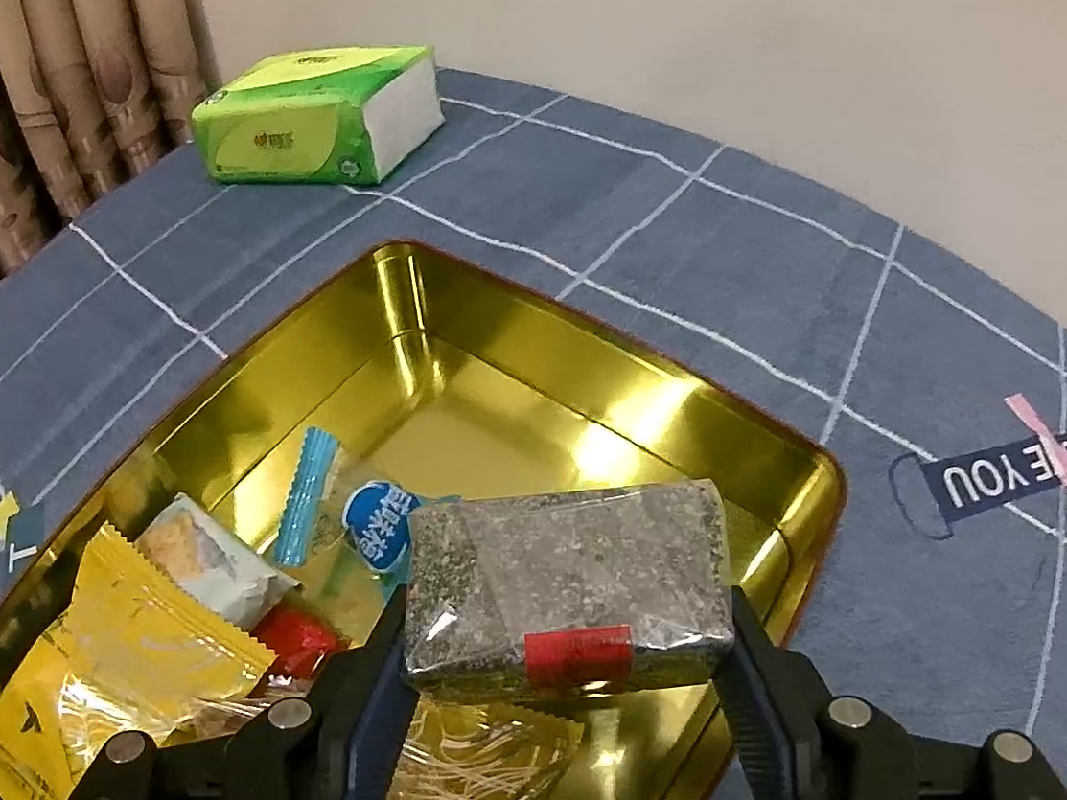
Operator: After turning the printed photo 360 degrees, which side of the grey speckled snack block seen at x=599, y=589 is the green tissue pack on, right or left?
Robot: left
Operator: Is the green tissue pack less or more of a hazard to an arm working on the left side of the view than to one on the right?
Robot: more
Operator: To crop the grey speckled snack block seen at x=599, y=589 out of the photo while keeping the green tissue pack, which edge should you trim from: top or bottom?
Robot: bottom
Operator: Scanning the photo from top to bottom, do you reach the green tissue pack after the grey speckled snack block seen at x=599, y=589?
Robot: no
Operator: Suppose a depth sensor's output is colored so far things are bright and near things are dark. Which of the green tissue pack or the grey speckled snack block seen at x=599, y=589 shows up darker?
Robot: the grey speckled snack block
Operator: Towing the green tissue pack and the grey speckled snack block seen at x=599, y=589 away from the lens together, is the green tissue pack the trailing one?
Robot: no
